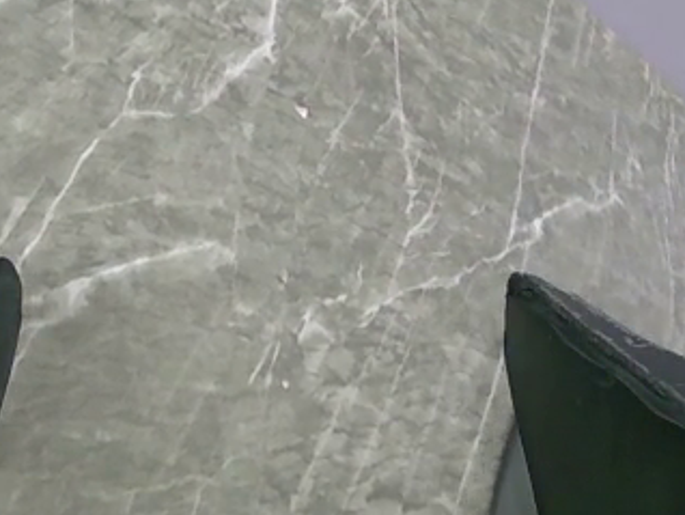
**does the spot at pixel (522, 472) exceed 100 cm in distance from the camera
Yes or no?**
no

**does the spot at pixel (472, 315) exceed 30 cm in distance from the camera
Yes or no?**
yes

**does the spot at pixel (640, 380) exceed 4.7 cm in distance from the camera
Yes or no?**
yes

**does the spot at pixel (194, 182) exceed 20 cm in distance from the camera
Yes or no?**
yes

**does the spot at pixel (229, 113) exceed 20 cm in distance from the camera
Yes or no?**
yes

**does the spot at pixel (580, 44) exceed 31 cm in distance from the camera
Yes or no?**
yes

